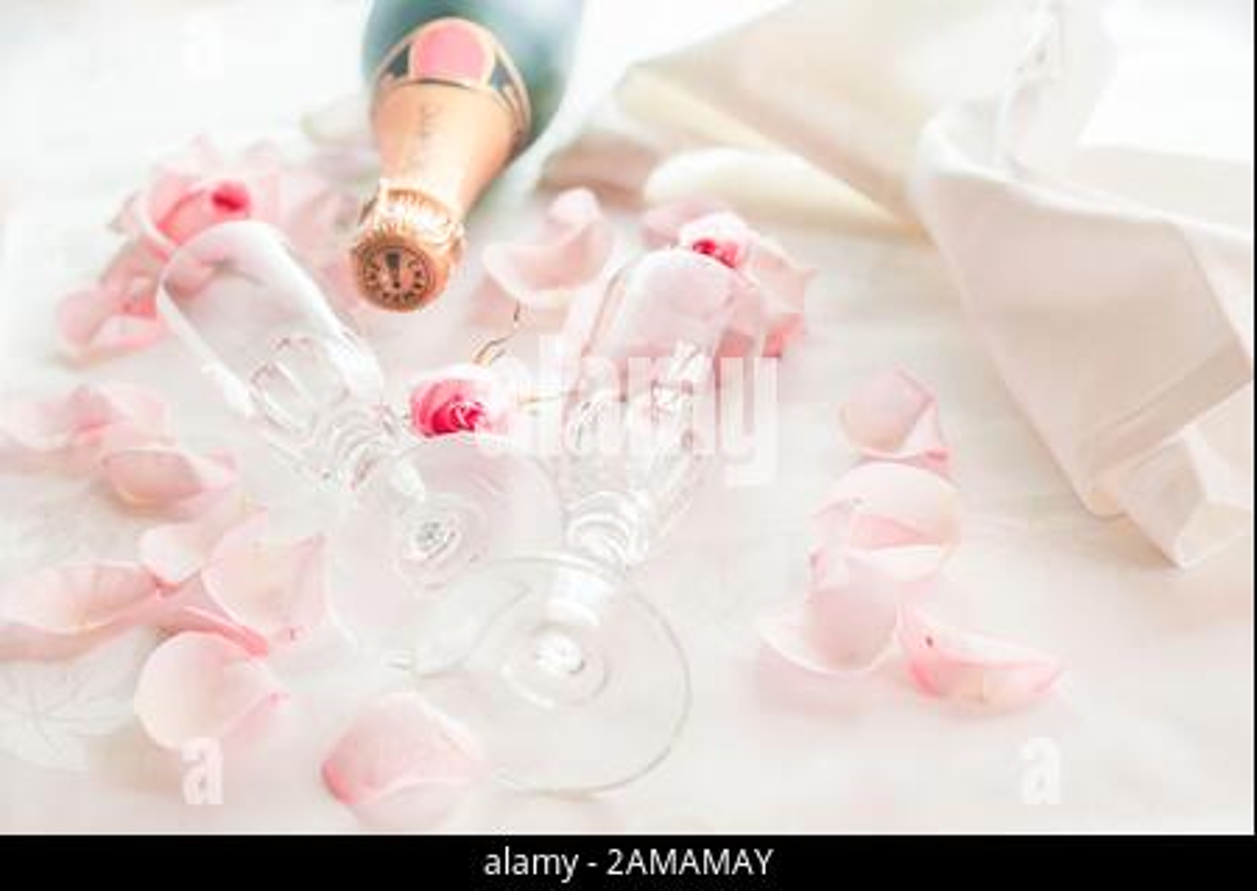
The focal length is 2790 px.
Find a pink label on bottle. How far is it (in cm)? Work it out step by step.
Pixel: (453, 51)
Edges: (412, 48), (493, 57)
Size in pixels = √((493 − 412)² + (57 − 48)²) = 81 px
Real size ≈ 2.7 cm
Distance from the camera = focal length × real size ÷ size in pixels = 2790 × 2.7 ÷ 81 = 93.0 cm
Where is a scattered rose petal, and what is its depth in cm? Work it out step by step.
Pixel: (973, 666)
Edges: (903, 643), (1048, 688)
Size in pixels = √((1048 − 903)² + (688 − 643)²) = 152 px
Real size ≈ 4.1 cm
Distance from the camera = focal length × real size ÷ size in pixels = 2790 × 4.1 ÷ 152 = 75.3 cm
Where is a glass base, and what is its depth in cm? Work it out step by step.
Pixel: (557, 674)
Edges: (434, 610), (677, 735)
Size in pixels = √((677 − 434)² + (735 − 610)²) = 273 px
Real size ≈ 7.2 cm
Distance from the camera = focal length × real size ÷ size in pixels = 2790 × 7.2 ÷ 273 = 73.6 cm
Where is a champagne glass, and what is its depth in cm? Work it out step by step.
Pixel: (585, 604)
Edges: (523, 783), (685, 252)
Size in pixels = √((685 − 523)² + (783 − 252)²) = 555 px
Real size ≈ 14.7 cm
Distance from the camera = focal length × real size ÷ size in pixels = 2790 × 14.7 ÷ 555 = 73.9 cm
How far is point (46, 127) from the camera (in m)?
0.989
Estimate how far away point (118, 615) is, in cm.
78.0
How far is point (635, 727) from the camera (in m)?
0.729
